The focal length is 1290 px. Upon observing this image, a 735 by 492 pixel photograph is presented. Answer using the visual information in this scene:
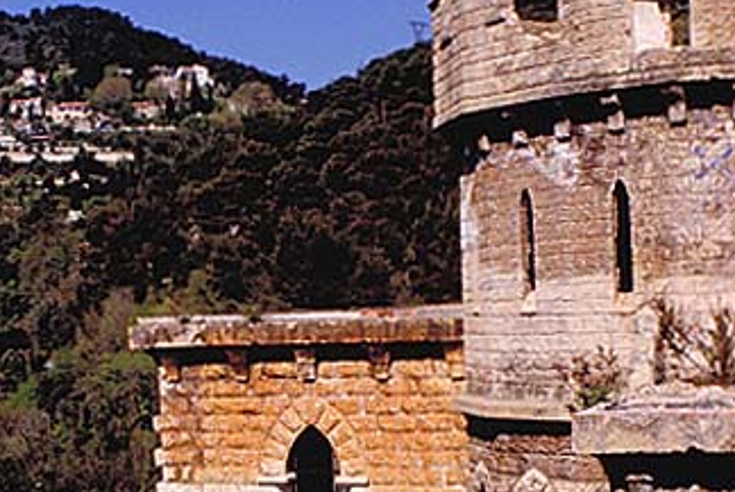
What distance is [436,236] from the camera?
37.5 meters

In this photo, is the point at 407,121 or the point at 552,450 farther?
the point at 407,121

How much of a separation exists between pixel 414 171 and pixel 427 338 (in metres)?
29.3

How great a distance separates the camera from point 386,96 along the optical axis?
1910 inches

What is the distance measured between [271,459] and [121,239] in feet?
122

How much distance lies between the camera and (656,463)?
907 centimetres

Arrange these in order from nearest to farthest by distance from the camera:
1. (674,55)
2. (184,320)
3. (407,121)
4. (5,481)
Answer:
(674,55) < (184,320) < (5,481) < (407,121)

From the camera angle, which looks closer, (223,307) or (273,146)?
(223,307)

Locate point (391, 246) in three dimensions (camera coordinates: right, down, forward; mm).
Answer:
(705, 17, 39090)

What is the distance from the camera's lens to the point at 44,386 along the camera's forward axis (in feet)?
135

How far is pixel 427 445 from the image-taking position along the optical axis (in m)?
13.1

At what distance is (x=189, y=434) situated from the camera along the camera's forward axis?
13894 mm

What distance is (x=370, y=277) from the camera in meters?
37.2

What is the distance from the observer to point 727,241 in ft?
35.2

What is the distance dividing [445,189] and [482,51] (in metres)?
28.2

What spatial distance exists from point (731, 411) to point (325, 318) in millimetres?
5565

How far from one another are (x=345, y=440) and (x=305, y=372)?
0.83 meters

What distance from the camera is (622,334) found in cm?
1092

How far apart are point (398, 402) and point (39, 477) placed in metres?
23.2

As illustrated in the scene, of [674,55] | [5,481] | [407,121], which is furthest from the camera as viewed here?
[407,121]

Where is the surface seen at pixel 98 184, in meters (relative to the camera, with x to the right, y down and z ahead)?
(-14.59, -3.30, 69.66)

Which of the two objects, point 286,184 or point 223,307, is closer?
point 223,307

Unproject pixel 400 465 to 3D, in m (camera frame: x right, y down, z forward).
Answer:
(0.33, 2.25, 13.12)
